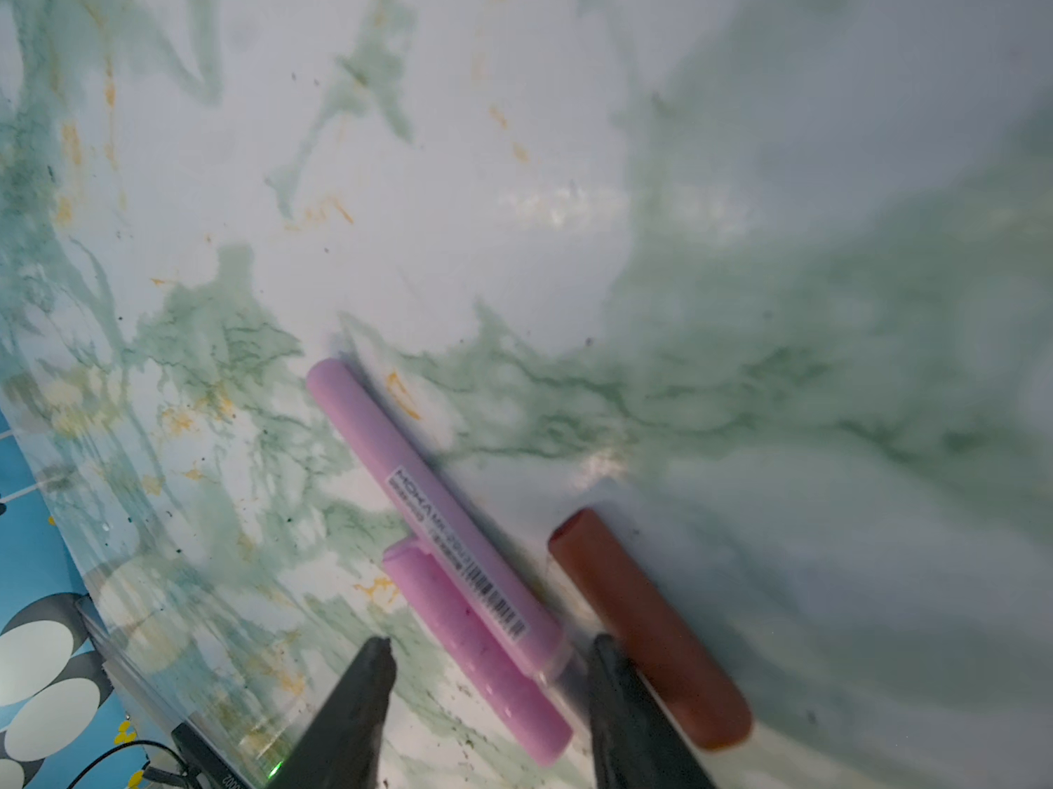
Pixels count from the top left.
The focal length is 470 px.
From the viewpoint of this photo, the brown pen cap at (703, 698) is 3.2 inches away.
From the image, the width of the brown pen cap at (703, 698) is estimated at 0.5 inches.
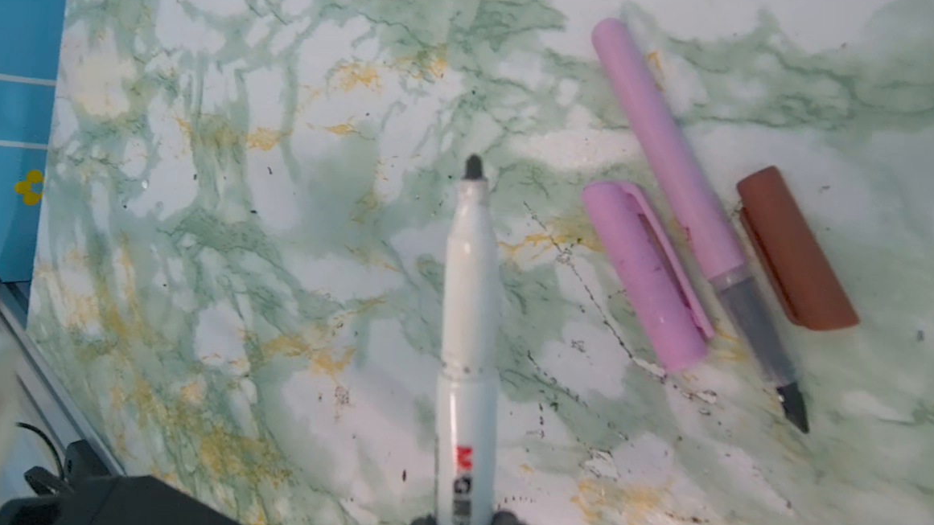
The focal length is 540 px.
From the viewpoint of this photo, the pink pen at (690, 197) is 6.2 inches away.
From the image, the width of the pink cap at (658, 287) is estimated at 0.7 inches.
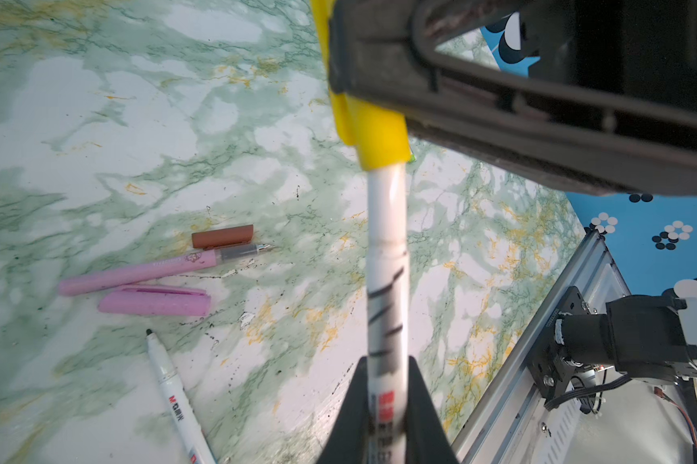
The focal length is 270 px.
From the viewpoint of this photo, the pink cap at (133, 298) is 6.8 inches away.
